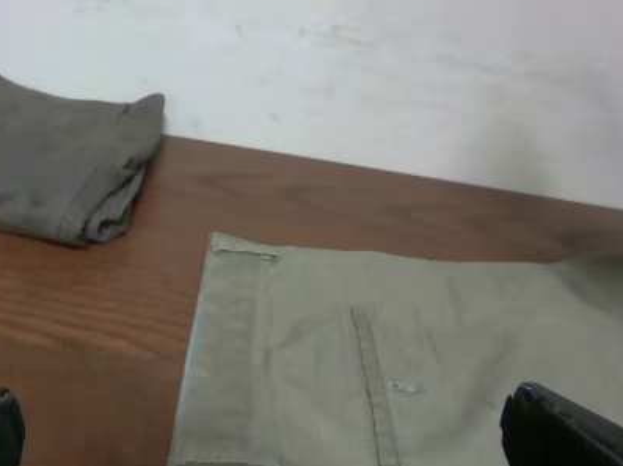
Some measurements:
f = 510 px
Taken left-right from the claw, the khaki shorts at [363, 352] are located 68 mm to the right.
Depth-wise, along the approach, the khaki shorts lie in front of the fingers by 206 mm.
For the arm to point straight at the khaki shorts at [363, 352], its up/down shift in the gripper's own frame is 154 mm down.
